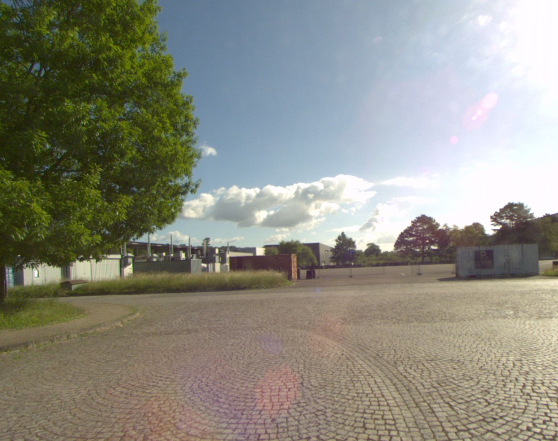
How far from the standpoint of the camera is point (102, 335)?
34.2ft

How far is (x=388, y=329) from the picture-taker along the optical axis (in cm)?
797

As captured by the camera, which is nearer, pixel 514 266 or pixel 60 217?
pixel 60 217

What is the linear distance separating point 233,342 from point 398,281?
68.0 ft

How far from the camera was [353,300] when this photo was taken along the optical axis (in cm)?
1482

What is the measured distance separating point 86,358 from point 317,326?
16.7ft

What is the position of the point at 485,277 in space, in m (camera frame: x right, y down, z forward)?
(15.46, 4.16, 25.09)

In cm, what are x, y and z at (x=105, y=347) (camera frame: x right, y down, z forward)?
(-370, 282, 856)

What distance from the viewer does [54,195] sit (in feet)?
33.7

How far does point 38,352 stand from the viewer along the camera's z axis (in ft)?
27.8

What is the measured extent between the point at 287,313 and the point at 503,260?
75.0 ft

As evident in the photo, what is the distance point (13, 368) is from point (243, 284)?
21297mm

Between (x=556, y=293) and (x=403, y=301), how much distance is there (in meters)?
5.94

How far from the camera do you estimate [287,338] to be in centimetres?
811

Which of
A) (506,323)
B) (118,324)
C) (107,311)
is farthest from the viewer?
(107,311)

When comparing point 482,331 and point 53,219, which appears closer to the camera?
point 482,331

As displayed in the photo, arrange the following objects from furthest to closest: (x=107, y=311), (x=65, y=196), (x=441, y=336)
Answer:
(x=107, y=311), (x=65, y=196), (x=441, y=336)

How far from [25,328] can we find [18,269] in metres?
1.94

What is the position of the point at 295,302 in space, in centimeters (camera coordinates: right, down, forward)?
(82, 359, 1581)

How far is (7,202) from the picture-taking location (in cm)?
917

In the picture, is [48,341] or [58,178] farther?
[58,178]

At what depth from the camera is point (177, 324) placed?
11510mm

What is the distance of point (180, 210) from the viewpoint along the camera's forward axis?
17.9 meters
